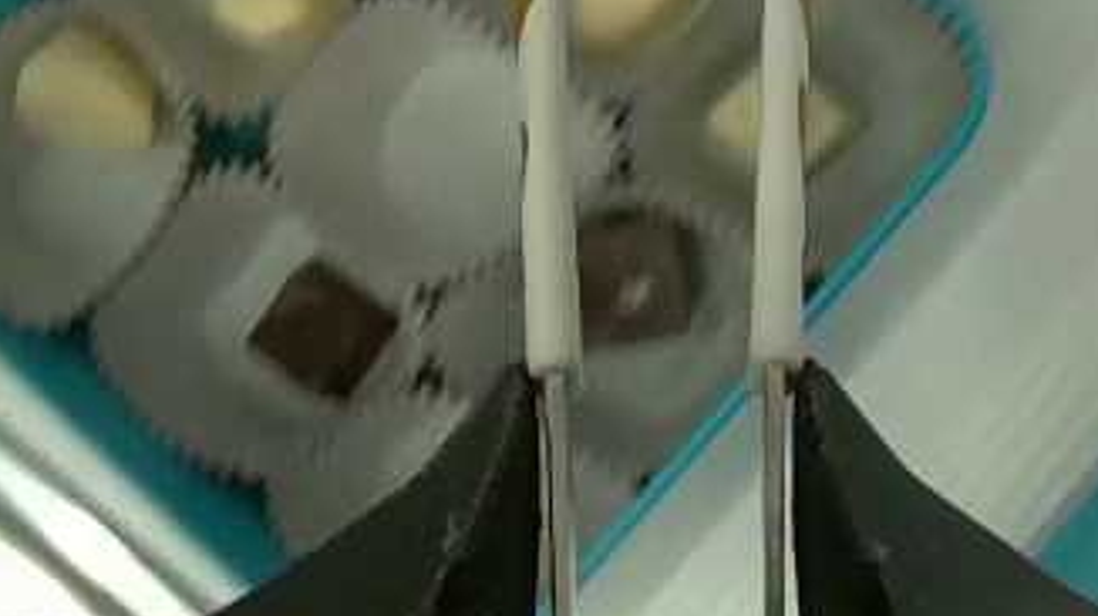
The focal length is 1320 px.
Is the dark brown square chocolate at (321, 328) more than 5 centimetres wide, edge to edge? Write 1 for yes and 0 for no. 0
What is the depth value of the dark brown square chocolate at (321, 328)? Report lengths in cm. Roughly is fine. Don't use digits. thirty-one centimetres
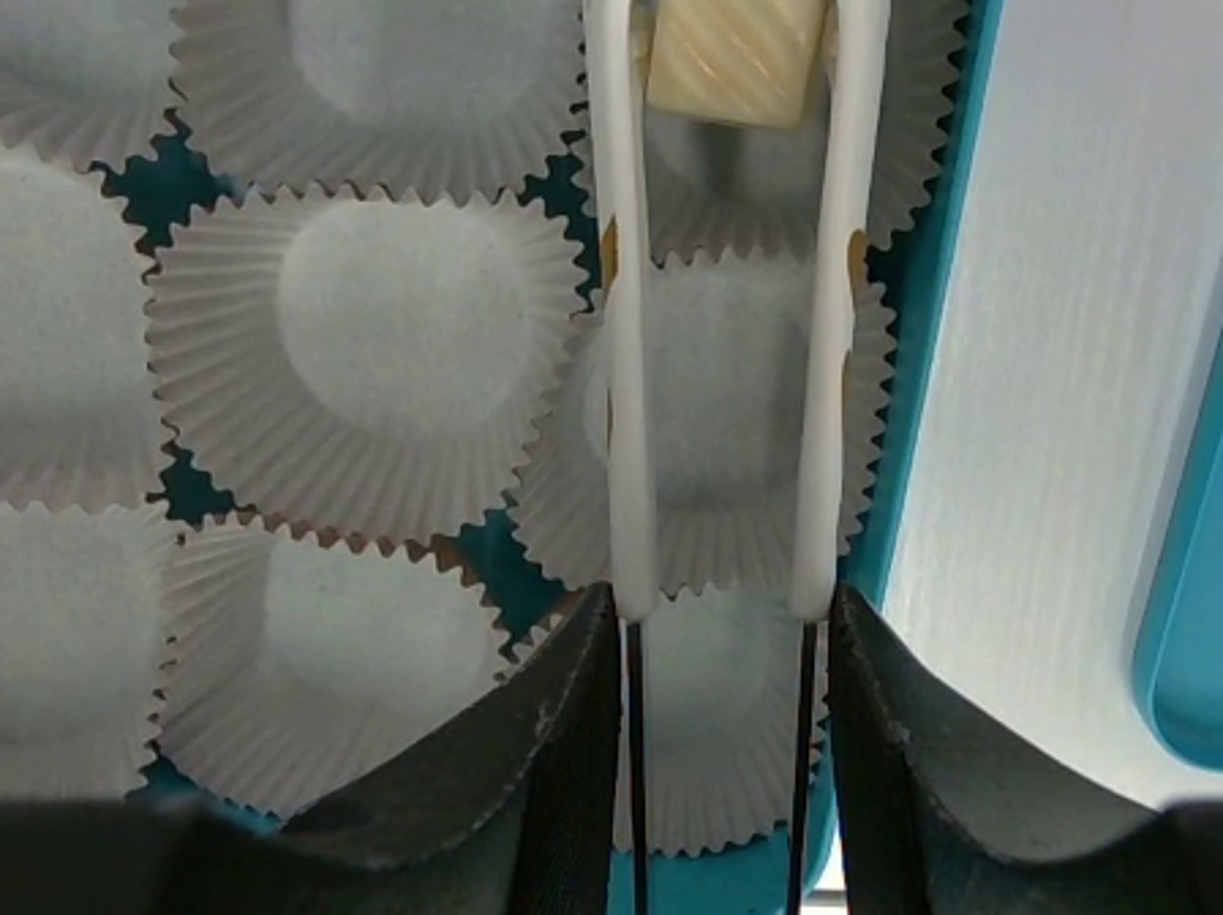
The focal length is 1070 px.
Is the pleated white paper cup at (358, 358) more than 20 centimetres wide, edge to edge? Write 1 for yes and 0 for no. 0
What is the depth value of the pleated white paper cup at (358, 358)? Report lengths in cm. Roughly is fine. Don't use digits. eighteen centimetres
